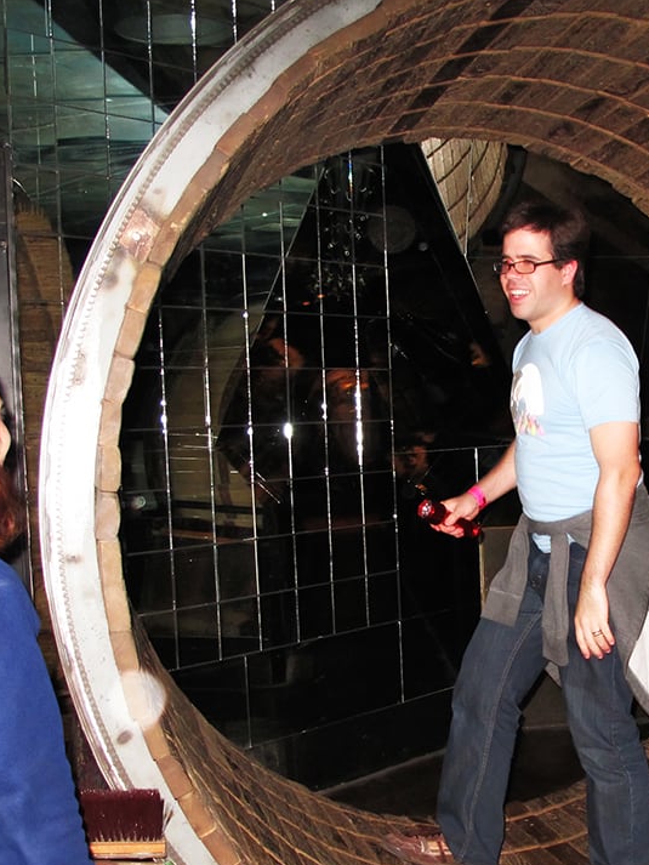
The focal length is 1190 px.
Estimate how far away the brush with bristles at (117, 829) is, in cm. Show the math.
Opposite edges: (84, 822), (164, 822)
Actual size ~ 15.8 cm
Size in pixels = 164 - 84 = 80 px
Distance = focal length * actual size / size in pixels = 1190 * 15.8 / 80 = 235.0 cm
